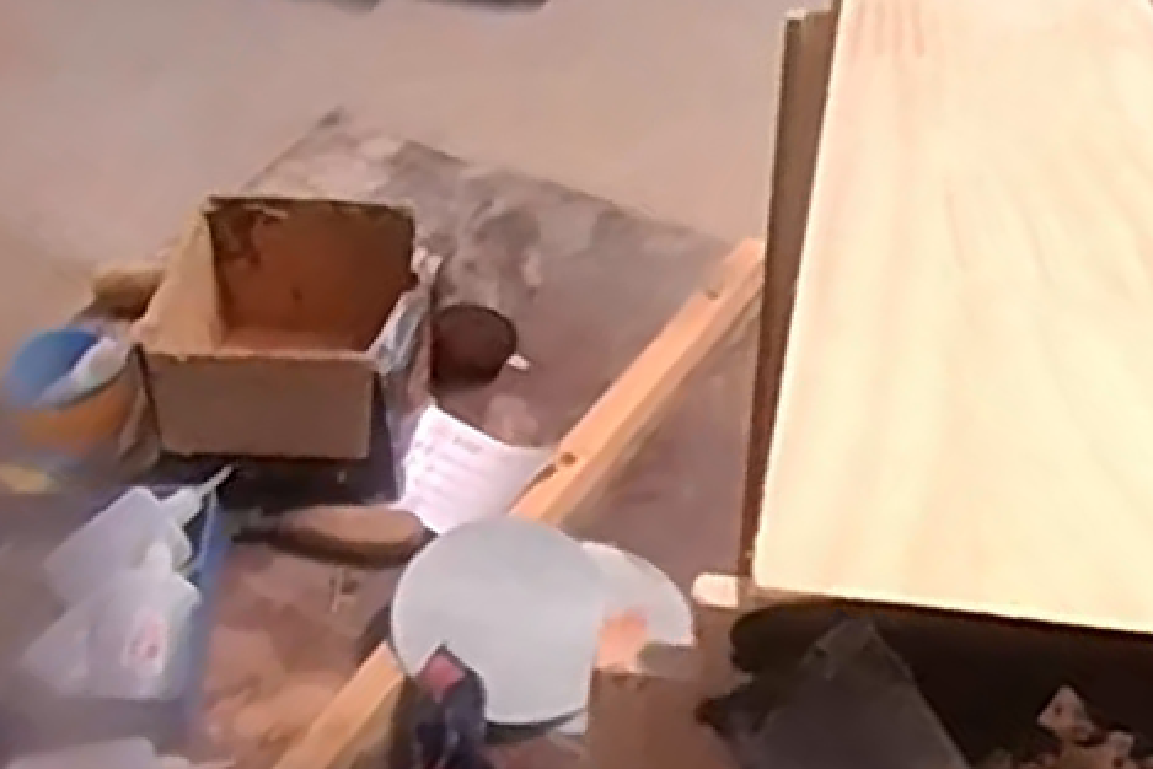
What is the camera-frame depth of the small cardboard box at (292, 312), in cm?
91.2
